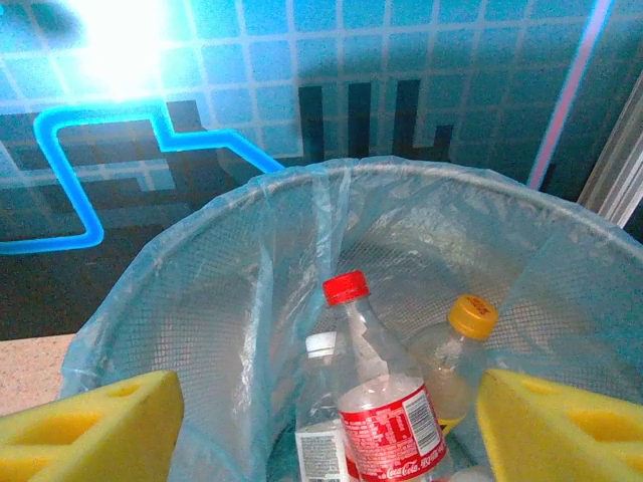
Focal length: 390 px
Prompt: Turn this picture upside down. Is the red cap seen at (347, 286) then on the right or left of the orange cap seen at (472, 316)?
Response: right

Prompt: If the camera image is displayed rotated a half-turn, which side, left or right, would the red cap seen at (347, 286) be on relative to the orange cap seen at (472, 316)?
Response: right

